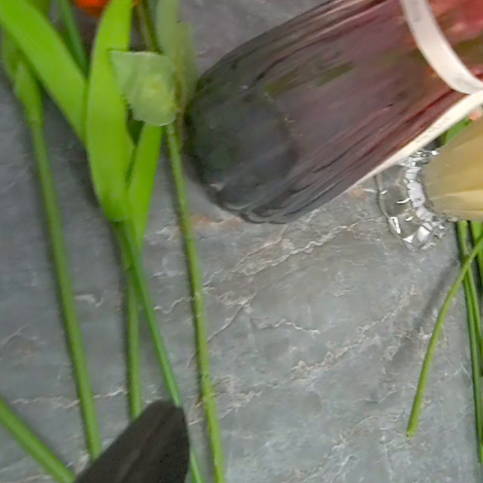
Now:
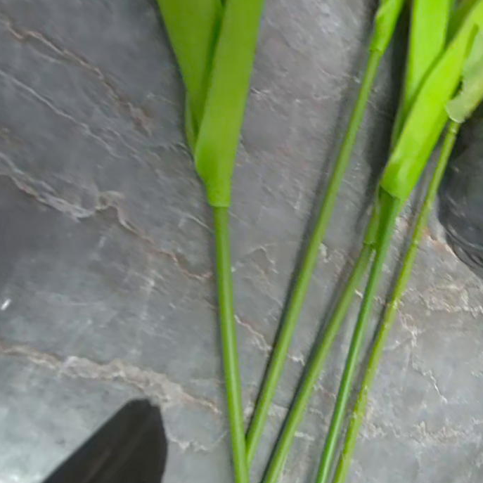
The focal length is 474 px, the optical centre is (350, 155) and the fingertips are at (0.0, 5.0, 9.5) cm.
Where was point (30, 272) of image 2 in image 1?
out of view
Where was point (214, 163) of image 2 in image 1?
out of view
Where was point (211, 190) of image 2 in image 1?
out of view
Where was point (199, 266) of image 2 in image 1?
out of view
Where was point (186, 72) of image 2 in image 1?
out of view
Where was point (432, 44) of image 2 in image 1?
[73, 88]
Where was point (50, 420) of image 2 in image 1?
out of view
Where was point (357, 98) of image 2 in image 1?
[40, 168]
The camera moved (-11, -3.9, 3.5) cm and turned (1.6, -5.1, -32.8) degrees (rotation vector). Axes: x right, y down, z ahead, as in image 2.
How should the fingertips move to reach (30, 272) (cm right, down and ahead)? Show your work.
Match in image 1: out of view, so can't triangulate
Depth ≈ 12.7 cm
Right of the camera ≈ -8.6 cm
Down from the camera ≈ 2.9 cm
From the fingertips = (right, down, depth) − fingertips = (-8.6, 2.9, 12.7) − (0.0, 5.0, 9.5) = (-8.6, -2.1, 3.2) cm
Is that point where the fingertips would close? no
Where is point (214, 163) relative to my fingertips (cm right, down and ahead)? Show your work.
Match in image 1: out of view, so can't triangulate
Depth ≈ 14.9 cm
Right of the camera = (x − centre x) × depth / focal length = (214 − 350) × 14.9 / 474 = -4.3 cm
Down from the camera = (y − centre y) × depth / focal length = (163 − 155) × 14.9 / 474 = 0.3 cm
From the fingertips = (right, down, depth) − fingertips = (-4.3, 0.3, 14.9) − (0.0, 5.0, 9.5) = (-4.3, -4.7, 5.4) cm
Is that point where the fingertips would close? no
